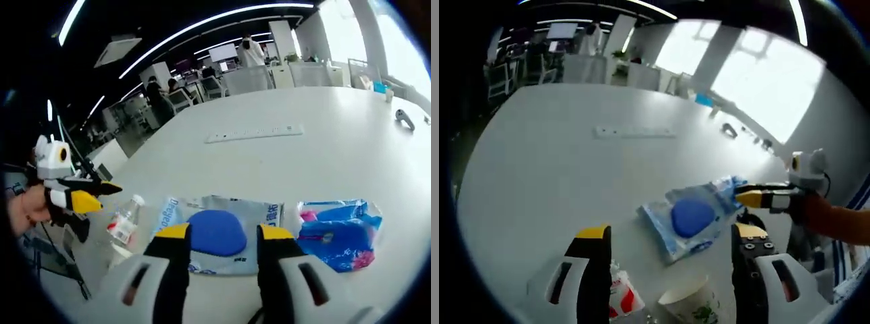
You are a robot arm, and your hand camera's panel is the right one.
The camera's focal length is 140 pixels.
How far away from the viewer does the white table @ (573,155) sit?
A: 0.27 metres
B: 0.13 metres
A: 0.27 metres
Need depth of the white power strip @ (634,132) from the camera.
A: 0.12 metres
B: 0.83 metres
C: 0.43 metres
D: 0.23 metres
C: 0.43 metres
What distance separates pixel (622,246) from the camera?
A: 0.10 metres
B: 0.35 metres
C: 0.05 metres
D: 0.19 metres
D: 0.19 metres
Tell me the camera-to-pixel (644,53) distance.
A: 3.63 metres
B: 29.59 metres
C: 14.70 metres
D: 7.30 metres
A: 3.63 metres
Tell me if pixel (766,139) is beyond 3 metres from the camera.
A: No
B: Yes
A: No
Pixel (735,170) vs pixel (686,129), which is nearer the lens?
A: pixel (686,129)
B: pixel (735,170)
B: pixel (735,170)
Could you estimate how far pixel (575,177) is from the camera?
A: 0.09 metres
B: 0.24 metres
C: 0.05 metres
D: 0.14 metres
B: 0.24 metres
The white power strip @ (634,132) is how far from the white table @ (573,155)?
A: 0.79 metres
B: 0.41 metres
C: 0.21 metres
C: 0.21 metres
